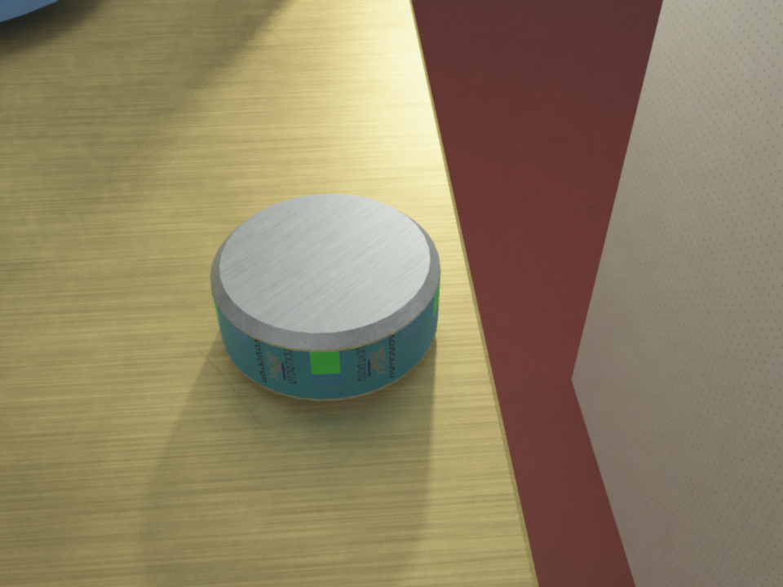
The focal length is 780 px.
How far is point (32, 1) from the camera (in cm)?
50.2
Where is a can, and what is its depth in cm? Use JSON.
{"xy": [327, 296], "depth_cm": 27.3}
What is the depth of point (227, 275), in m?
0.281
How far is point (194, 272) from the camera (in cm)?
33.4
